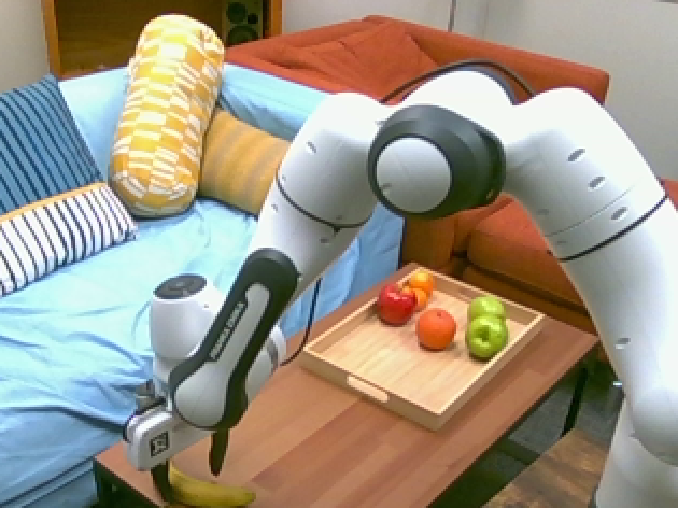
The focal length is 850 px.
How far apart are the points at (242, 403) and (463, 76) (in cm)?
42.9
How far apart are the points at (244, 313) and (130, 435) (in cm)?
29.3
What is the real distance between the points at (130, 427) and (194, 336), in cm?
15.5
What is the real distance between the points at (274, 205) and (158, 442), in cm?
39.7
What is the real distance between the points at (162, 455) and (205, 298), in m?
0.24
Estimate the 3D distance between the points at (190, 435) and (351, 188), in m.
0.47
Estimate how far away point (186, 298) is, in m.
1.06
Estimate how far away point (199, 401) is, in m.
1.00
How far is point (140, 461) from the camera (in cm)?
114.9
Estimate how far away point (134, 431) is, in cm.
113.4
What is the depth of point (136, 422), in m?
1.13
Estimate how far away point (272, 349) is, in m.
1.06
